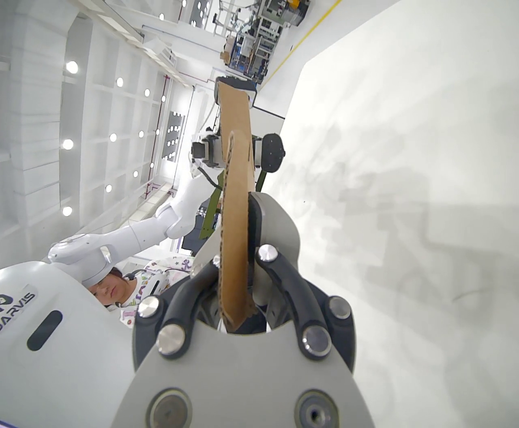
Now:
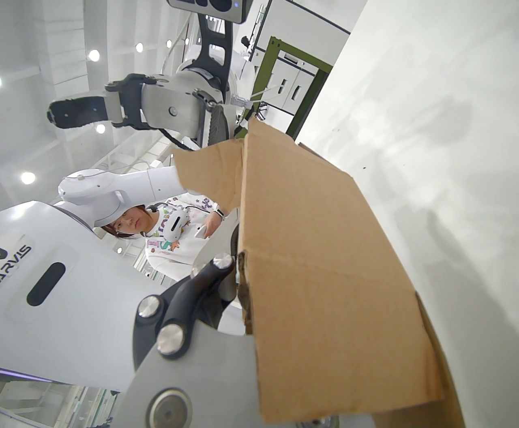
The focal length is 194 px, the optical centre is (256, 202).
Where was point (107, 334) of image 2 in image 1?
[100, 385]
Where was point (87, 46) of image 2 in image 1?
[61, 136]
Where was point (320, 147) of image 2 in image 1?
[278, 195]
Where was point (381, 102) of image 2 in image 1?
[307, 158]
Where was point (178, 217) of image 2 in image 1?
[157, 281]
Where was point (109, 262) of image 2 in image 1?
[101, 314]
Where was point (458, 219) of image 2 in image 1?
[354, 208]
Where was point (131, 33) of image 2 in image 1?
[105, 125]
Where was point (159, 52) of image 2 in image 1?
[132, 141]
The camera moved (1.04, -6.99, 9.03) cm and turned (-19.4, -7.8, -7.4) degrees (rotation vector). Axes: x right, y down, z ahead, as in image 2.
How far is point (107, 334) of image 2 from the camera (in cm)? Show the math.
In image 1: (100, 385)
Lens distortion: too large to triangulate
Depth: about 30.6 cm
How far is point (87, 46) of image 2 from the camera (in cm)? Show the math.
In image 1: (61, 136)
Lens distortion: too large to triangulate
Depth: about 350.6 cm
